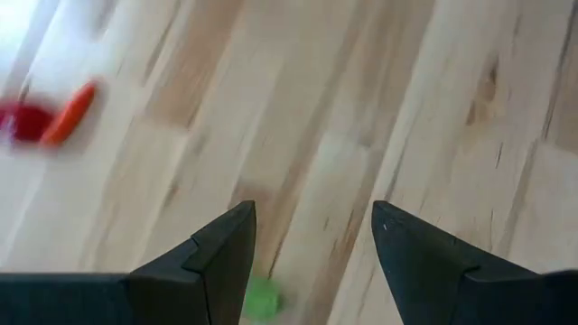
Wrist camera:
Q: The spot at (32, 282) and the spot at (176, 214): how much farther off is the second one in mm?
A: ~166 mm
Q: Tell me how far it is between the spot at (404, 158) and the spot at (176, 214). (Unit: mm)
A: ~160 mm
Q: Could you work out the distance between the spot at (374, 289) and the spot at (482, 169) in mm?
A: ~107 mm
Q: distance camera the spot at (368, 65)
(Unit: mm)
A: ~205 mm
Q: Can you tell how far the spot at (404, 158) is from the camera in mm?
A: ~197 mm
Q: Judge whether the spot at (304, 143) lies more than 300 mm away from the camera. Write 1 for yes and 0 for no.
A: 0
